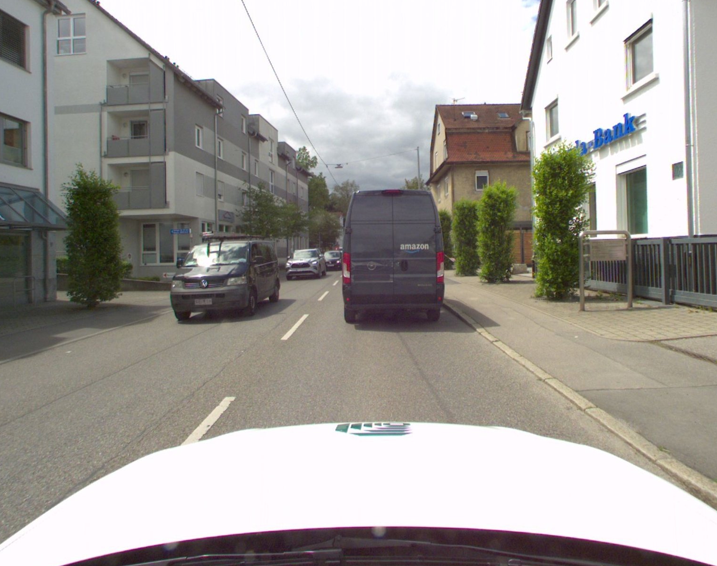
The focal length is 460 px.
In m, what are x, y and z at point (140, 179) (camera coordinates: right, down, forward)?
(-12.58, -5.96, 26.42)

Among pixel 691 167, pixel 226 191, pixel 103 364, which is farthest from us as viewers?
pixel 226 191

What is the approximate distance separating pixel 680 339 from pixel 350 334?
520 cm

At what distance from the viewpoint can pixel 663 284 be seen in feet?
31.4

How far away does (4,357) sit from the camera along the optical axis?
759cm

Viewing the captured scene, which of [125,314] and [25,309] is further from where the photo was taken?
[25,309]

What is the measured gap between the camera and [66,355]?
770 centimetres

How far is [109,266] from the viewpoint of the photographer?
45.4 ft

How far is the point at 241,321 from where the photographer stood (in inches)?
408

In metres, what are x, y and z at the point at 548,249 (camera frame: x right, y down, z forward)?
(4.79, -0.86, 11.39)

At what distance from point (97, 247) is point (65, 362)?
7346 millimetres

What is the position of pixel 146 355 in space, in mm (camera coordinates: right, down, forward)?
(-3276, 1094, 7293)

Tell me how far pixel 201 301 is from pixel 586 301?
29.7 ft

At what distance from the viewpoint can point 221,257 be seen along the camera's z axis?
1298 cm

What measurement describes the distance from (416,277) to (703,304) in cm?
548

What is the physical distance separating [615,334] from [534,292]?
511cm

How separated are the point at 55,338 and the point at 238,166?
87.7 feet

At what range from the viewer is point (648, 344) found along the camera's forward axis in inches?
264

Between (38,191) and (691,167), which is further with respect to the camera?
(38,191)

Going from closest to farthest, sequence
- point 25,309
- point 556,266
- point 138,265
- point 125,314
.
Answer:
point 556,266, point 125,314, point 25,309, point 138,265

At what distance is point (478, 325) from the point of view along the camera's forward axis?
8757mm

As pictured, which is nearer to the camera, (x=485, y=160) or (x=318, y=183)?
(x=485, y=160)

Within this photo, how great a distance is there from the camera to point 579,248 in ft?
38.0
